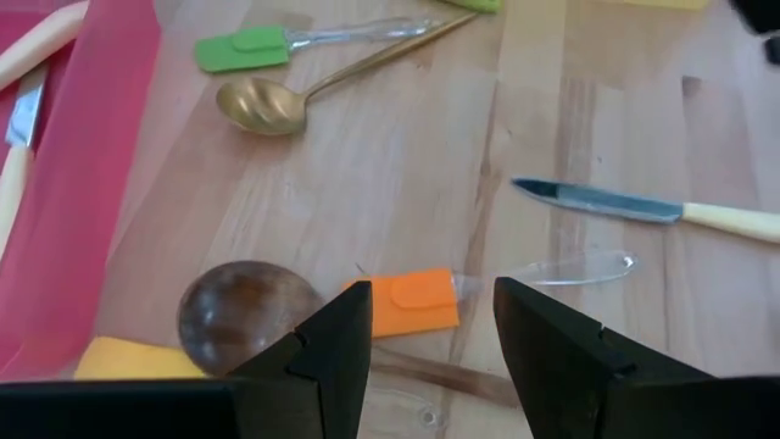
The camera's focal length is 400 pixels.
The gold spoon seen at x=263, y=104 gets reached by a sideways scan starting at the image centre if the scan goes which way, right or left?
Answer: left
If the items were listed from top to bottom as they appear in the image, would the gold spoon seen at x=263, y=104 come after the brown spoon seen at x=244, y=310?
Answer: no
Seen from the wrist camera, if a straight sideways move brings the gripper against the green spatula seen at x=244, y=51, which side of the green spatula seen at x=244, y=51, right or left, stays untouched?
Answer: left
If fog creeps into the image from the bottom edge, which of the gold spoon seen at x=263, y=104 or the brown spoon seen at x=244, y=310 is swallowed first?
Answer: the brown spoon
